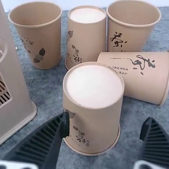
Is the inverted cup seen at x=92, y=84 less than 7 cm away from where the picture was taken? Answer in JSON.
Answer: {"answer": false}
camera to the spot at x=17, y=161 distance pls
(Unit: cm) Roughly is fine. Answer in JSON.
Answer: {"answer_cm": 8}
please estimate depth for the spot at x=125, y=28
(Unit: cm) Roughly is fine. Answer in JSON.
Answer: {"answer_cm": 21}
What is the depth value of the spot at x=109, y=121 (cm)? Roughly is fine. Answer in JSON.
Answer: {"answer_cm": 15}
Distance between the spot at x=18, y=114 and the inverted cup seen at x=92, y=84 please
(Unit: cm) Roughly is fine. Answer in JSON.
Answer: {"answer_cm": 10}
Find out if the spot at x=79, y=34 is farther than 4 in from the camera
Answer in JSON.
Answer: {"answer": true}
